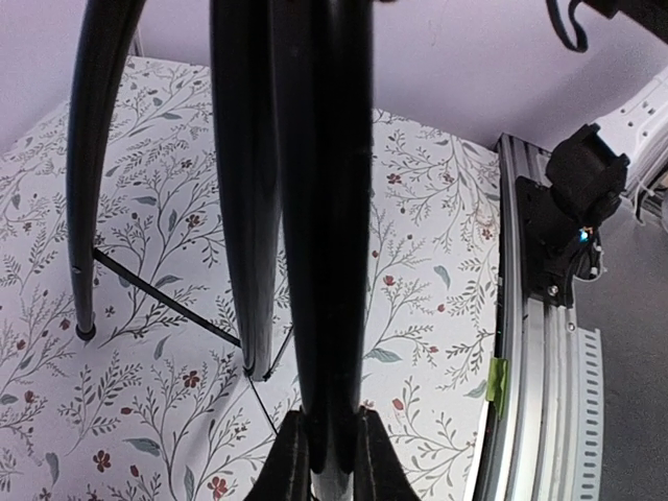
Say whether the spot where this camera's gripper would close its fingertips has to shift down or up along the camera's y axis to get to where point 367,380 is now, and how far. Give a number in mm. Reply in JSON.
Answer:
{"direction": "down", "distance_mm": 59}

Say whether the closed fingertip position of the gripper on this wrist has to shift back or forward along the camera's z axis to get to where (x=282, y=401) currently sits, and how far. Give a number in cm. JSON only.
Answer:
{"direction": "forward", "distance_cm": 16.5}

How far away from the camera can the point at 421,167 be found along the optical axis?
442mm

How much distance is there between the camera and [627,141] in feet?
0.833

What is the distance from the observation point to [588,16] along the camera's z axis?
13.18 inches

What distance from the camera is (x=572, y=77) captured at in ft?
1.364

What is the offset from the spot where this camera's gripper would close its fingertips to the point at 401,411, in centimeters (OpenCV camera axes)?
(5.7, 8.3, 17.0)

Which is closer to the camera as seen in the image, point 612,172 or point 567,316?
point 612,172

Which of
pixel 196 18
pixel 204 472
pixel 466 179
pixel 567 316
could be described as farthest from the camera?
pixel 196 18

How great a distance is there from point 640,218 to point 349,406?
682mm

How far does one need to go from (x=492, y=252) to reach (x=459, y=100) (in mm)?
277

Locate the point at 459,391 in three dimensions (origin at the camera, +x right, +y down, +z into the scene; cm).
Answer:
(11.2, 12.7, 27.8)

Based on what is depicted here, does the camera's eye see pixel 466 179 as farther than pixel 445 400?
Yes

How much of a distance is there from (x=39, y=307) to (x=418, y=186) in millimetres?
441

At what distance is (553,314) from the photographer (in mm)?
333

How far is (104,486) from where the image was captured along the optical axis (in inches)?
7.53

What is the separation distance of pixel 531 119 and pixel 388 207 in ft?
1.080

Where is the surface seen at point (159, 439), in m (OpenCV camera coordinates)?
(-0.132, 0.149, 0.224)

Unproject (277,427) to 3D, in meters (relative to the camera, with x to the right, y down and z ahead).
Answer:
(-0.041, 0.139, 0.245)

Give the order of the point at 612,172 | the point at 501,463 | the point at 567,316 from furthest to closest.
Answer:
the point at 567,316, the point at 612,172, the point at 501,463

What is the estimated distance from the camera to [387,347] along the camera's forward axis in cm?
29.6

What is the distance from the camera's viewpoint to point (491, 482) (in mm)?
233

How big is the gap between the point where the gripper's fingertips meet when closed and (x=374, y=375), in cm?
19.8

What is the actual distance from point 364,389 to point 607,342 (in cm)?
30.1

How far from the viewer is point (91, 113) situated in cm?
7.1

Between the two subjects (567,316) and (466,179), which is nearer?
(567,316)

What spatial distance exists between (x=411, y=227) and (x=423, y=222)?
0.055 feet
